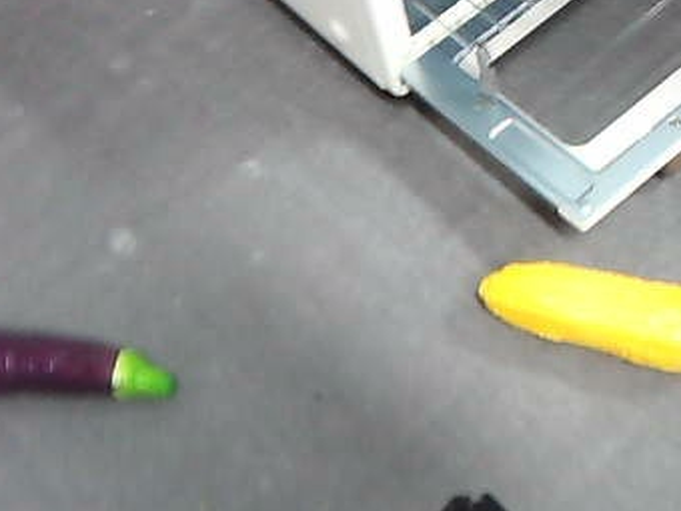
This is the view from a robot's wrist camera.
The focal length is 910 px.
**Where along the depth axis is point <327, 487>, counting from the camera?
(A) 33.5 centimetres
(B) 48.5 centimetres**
B

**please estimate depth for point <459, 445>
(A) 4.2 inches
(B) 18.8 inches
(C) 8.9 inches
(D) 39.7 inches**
B

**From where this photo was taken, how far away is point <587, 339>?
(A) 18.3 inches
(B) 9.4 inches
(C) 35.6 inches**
A

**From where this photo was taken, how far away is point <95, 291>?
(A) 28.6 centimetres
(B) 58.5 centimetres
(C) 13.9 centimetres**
B

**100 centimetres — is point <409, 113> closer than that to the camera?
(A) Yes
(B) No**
A

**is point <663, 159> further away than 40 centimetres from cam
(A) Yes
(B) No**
A

